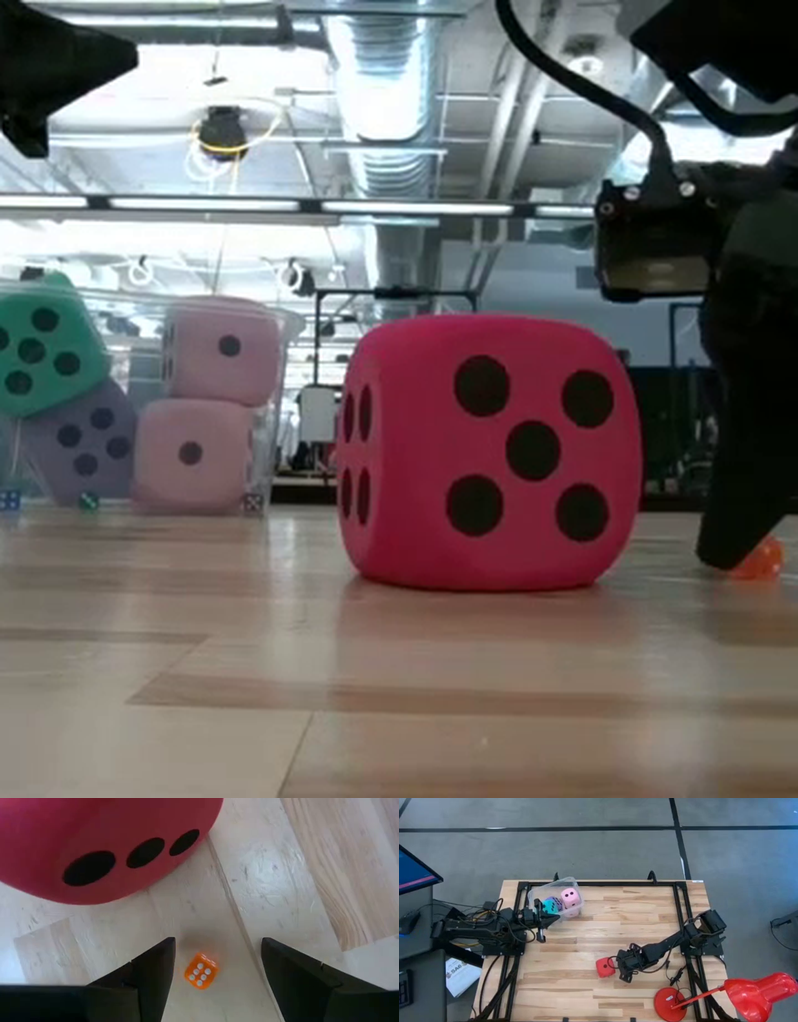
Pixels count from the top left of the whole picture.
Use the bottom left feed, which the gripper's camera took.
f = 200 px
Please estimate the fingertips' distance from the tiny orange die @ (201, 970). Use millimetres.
17 mm
